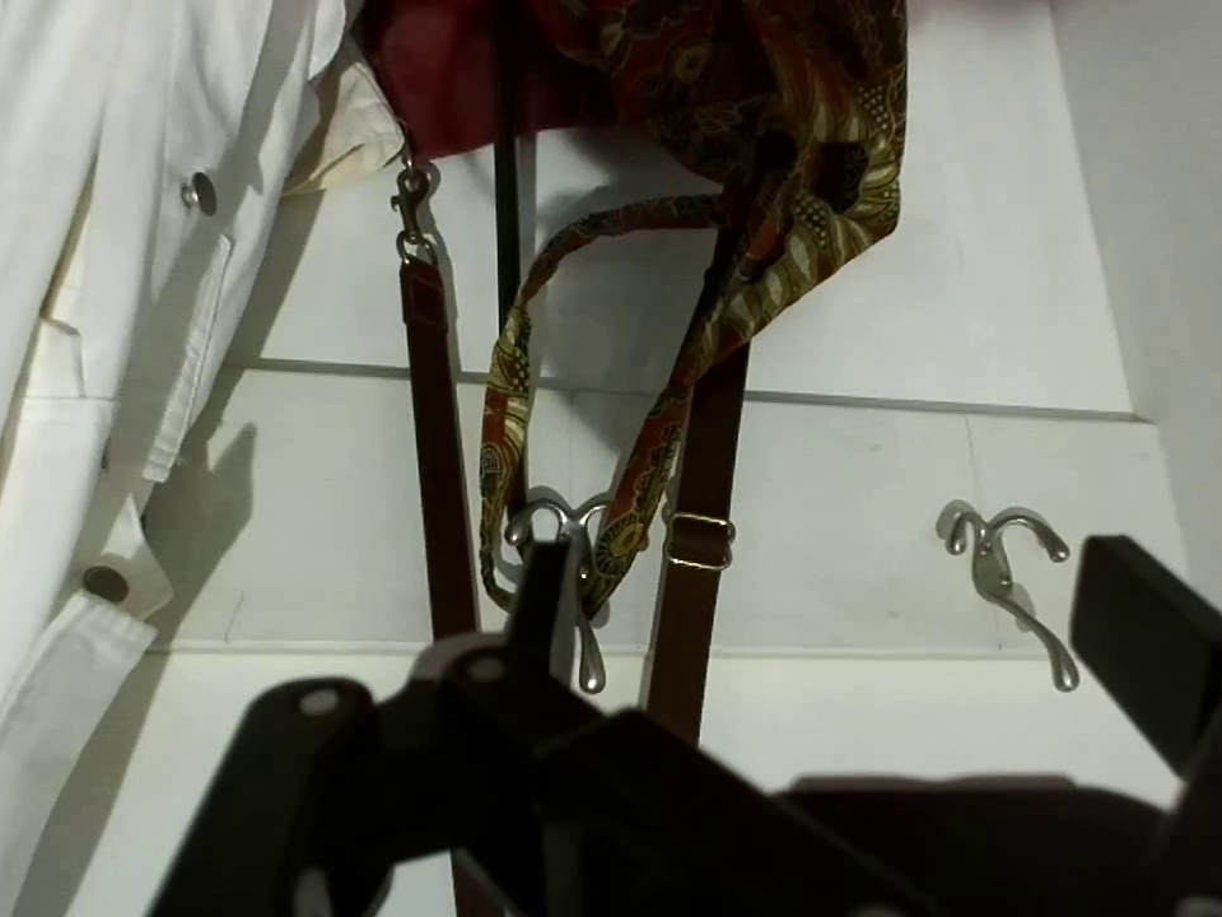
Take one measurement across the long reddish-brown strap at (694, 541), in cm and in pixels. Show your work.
Actual size ≈ 3.0 cm
Endpoints: (667, 538), (730, 547)
Size in the image = √((730 - 667)² + (547 - 538)²) = 64 px
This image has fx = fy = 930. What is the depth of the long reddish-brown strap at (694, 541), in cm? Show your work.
Depth = focal length × actual size / size in the image = 930 × 3.0 / 64 = 43.6 cm
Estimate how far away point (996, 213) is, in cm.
60.4
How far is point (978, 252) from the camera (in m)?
0.590
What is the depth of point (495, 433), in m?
0.432
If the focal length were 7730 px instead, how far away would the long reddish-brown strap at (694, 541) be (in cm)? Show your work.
Depth = focal length × actual size / size in the image = 7730 × 3.0 / 64 = 362.3 cm
